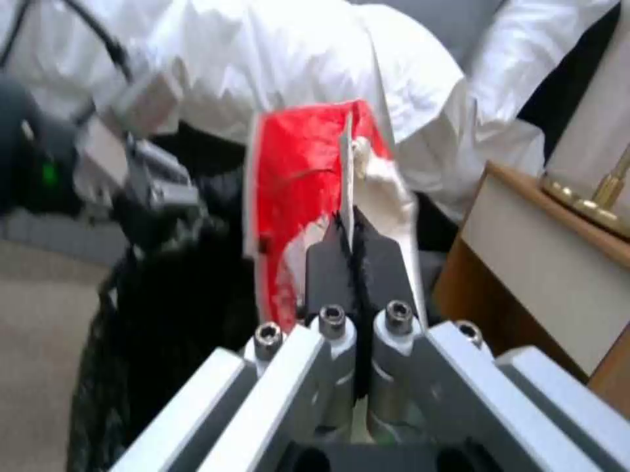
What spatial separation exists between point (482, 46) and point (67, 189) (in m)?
1.01

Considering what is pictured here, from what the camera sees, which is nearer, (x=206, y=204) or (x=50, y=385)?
(x=206, y=204)

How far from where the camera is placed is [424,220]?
88.4 centimetres

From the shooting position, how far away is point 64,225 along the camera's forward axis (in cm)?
70.6

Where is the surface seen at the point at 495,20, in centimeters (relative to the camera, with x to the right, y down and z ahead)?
(51.9, -46.7, 92.9)

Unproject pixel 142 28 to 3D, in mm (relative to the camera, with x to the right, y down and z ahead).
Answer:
(-311, -277, 571)

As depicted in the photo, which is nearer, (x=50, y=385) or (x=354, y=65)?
(x=50, y=385)

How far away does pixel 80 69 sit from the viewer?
1.784ft

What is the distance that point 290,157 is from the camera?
0.16 metres

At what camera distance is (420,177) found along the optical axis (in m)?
0.77

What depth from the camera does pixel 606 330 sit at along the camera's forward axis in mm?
535

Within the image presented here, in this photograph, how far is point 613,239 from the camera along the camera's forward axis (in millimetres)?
584

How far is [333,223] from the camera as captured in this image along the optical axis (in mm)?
132

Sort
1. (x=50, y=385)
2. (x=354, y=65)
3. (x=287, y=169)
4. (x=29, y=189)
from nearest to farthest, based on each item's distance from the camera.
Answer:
1. (x=287, y=169)
2. (x=29, y=189)
3. (x=50, y=385)
4. (x=354, y=65)

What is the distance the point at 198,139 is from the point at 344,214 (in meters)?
0.63

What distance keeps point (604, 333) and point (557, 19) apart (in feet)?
2.25

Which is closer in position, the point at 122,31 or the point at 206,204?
the point at 206,204

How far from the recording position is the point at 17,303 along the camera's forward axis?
2.026 feet

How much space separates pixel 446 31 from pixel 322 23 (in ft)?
1.21

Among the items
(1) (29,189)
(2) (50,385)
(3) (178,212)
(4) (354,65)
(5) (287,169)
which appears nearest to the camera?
(5) (287,169)

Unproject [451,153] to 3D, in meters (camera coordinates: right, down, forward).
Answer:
(0.302, -0.137, 0.718)

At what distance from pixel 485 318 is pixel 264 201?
102.3cm

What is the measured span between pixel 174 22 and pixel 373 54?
0.40m
